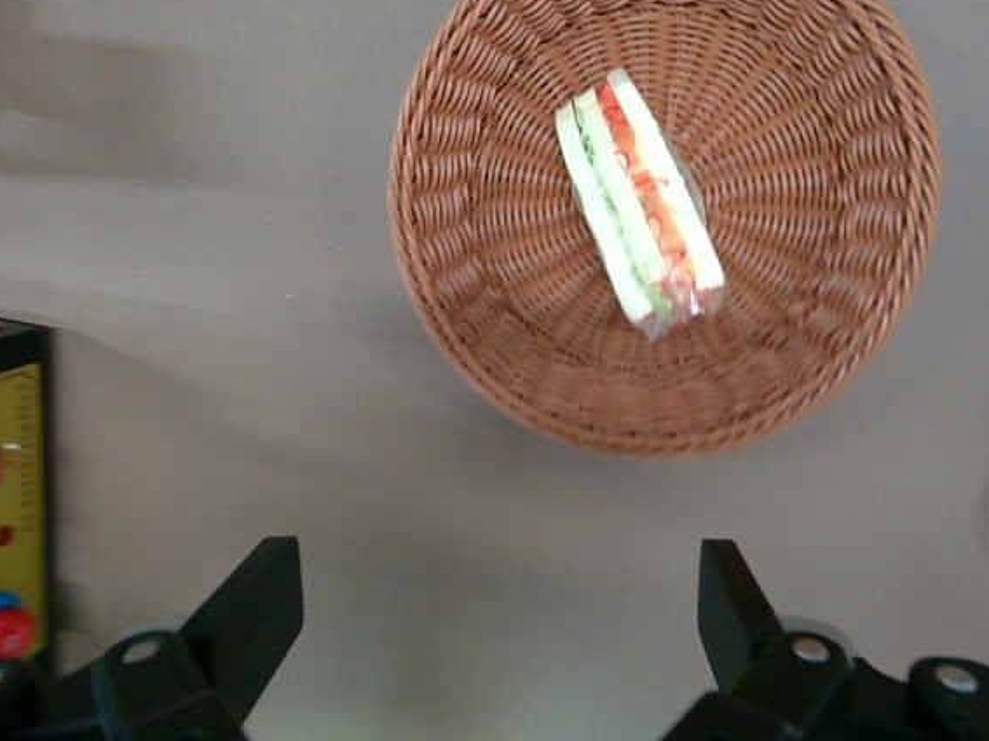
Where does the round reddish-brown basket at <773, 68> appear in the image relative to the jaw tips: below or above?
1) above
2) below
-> 1
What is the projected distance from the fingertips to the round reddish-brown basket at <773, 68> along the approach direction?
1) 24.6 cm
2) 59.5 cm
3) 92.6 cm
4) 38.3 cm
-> 1
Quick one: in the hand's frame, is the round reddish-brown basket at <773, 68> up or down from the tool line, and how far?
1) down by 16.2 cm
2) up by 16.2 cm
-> 2
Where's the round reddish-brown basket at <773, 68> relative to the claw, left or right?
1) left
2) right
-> 2
